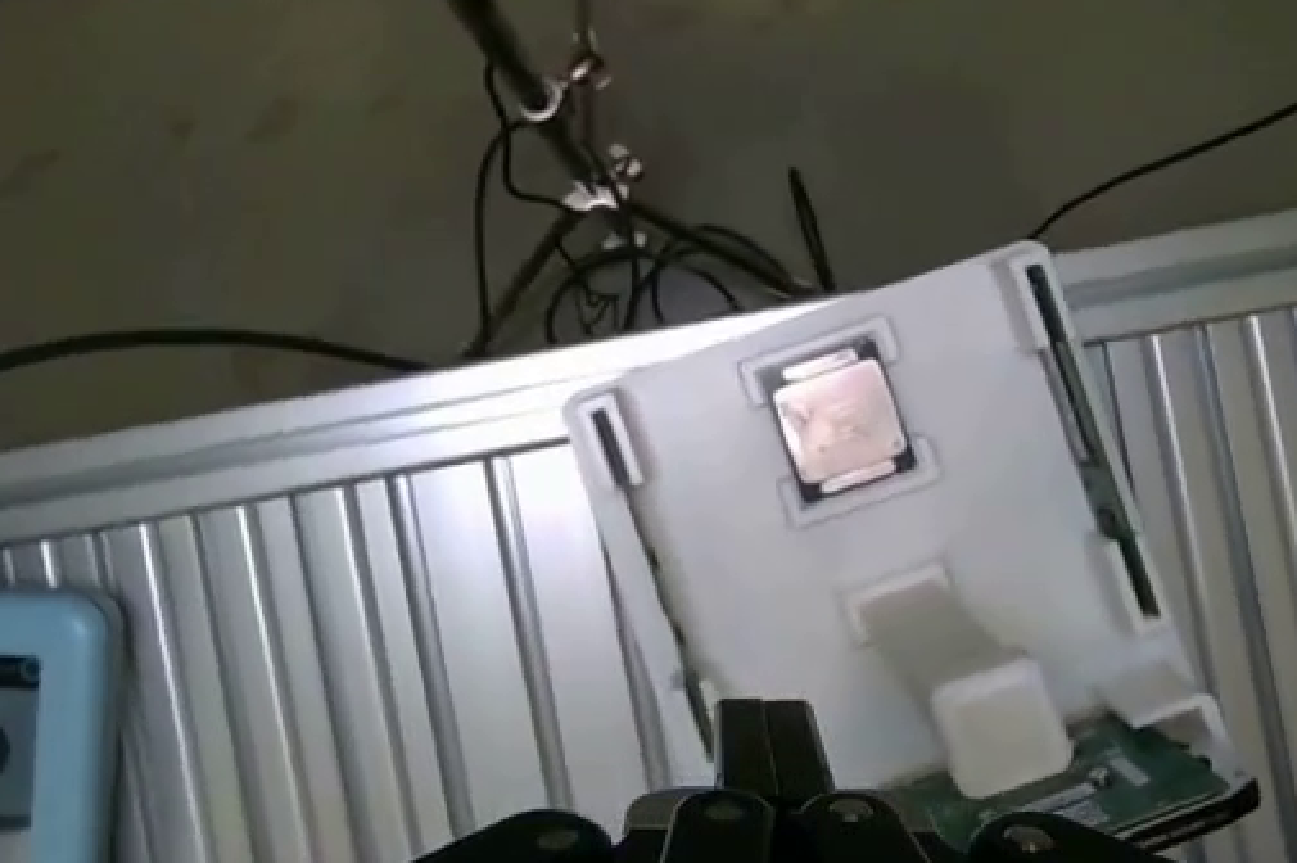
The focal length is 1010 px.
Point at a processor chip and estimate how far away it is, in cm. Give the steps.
Pixel: (833, 399)
Edges: (820, 358), (860, 485)
Span in pixels = √((860 − 820)² + (485 − 358)²) = 133 px
True span ≈ 5.0 cm
Depth = focal length × true span ÷ span in pixels = 1010 × 5.0 ÷ 133 = 38.0 cm
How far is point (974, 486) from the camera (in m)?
0.386
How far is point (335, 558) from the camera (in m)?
0.395
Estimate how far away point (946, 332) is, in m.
0.388
